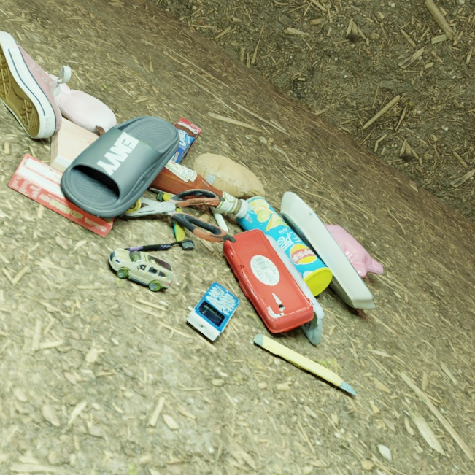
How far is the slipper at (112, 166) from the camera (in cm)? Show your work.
Edge pixels: (162, 118), (80, 208)
Real size across the line of sight ~ 17.8 cm
Size in the image = sqrt((162 - 80)**2 + (208 - 118)**2) = 122 px
Focal length ~ 670 px
Distance from the camera = focal length * real size / size in the image = 670 * 17.8 / 122 = 97.8 cm
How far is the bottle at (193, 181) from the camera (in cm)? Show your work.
Edge pixels: (158, 174), (246, 211)
Real size across the line of sight ~ 17.2 cm
Size in the image = sqrt((246 - 158)**2 + (211 - 174)**2) = 95 px
Distance from the camera = focal length * real size / size in the image = 670 * 17.2 / 95 = 121.3 cm
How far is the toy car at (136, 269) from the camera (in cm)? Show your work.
Edge pixels: (109, 255), (172, 281)
Real size across the line of sight ~ 9.1 cm
Size in the image = sqrt((172 - 109)**2 + (281 - 255)**2) = 68 px
Distance from the camera = focal length * real size / size in the image = 670 * 9.1 / 68 = 89.7 cm
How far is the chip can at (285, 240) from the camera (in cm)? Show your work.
Edge pixels: (245, 201), (329, 285)
Real size across the line of sight ~ 21.6 cm
Size in the image = sqrt((329 - 245)**2 + (285 - 201)**2) = 119 px
Distance from the camera = focal length * real size / size in the image = 670 * 21.6 / 119 = 121.6 cm
